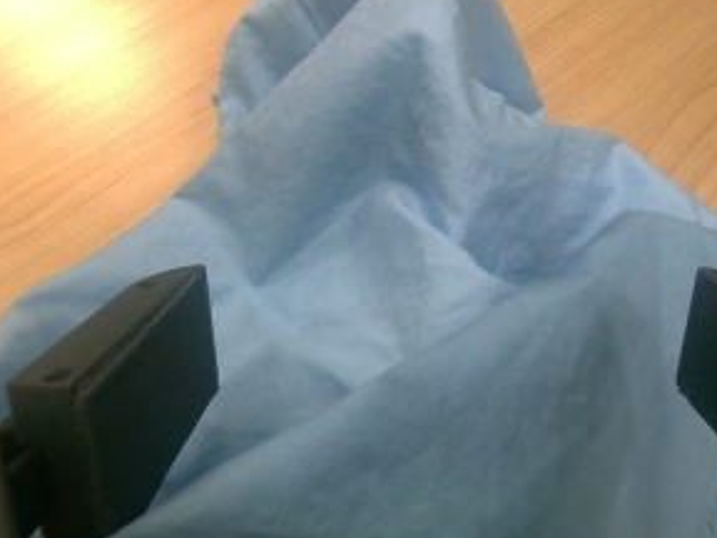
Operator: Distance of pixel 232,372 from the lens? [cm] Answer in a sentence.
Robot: Pixel 232,372 appears at a camera distance of 16 centimeters.
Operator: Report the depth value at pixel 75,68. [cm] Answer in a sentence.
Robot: In camera coordinates, pixel 75,68 has a depth of 24 centimeters.
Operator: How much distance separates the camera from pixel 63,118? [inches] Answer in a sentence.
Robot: The distance between the lens and pixel 63,118 is 9 inches.
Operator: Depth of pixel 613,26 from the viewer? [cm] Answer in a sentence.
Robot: The distance from the camera to pixel 613,26 is 25 centimeters.
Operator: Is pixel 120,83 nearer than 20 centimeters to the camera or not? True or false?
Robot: false
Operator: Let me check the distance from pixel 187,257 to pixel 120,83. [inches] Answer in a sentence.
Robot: The distance of pixel 187,257 from pixel 120,83 is about 4 inches.
